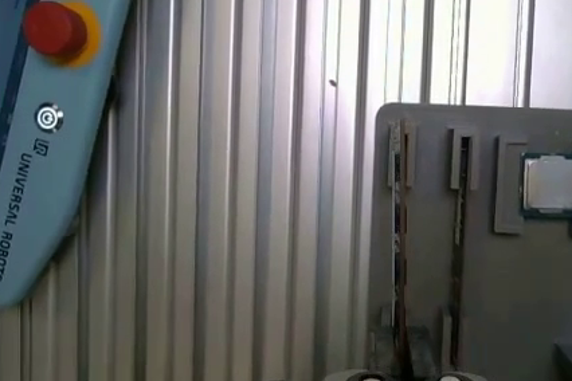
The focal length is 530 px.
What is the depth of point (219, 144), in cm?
33.6
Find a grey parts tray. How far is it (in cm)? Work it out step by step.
Pixel: (548, 282)
Edges: (537, 378), (548, 110)
Span in pixels = √((548 - 537)² + (378 - 110)²) = 268 px
Actual span ≈ 16.5 cm
Distance = focal length · actual span / span in pixels = 530 · 16.5 / 268 = 32.6 cm
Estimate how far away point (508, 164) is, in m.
0.312
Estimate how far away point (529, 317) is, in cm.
32.5
